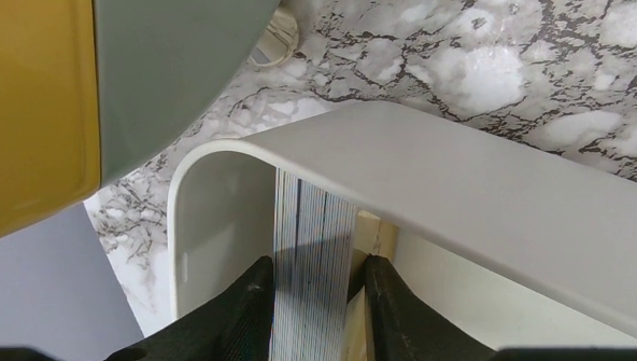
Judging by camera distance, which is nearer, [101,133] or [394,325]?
[394,325]

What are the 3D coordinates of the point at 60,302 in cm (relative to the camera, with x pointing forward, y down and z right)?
(34.5, 8.9, -18.8)

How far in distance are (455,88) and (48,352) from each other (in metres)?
0.332

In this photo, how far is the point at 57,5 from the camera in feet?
0.314

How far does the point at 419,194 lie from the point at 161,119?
72 mm

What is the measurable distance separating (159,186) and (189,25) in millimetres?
167

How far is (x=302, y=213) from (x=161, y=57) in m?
0.054

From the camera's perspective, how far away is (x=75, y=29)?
10.0 cm

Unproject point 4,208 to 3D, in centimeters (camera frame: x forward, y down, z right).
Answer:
(10.4, 0.6, -6.8)

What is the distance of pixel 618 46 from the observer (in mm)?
129

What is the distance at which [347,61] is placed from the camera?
18.0 cm

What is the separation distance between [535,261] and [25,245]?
352 millimetres

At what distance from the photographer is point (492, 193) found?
115 mm

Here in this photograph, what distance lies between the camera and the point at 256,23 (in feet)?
0.477

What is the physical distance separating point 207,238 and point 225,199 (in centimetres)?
1.4

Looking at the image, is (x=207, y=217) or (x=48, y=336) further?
(x=48, y=336)

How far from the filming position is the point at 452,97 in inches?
6.32

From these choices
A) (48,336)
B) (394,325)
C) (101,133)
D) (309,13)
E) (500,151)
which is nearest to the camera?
(394,325)

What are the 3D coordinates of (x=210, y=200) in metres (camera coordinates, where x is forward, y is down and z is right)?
(0.142, 0.006, -0.032)

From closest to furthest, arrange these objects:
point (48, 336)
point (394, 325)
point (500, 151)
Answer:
point (394, 325) < point (500, 151) < point (48, 336)

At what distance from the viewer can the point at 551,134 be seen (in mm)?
145

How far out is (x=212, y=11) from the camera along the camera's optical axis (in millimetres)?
128

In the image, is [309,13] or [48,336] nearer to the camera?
[309,13]
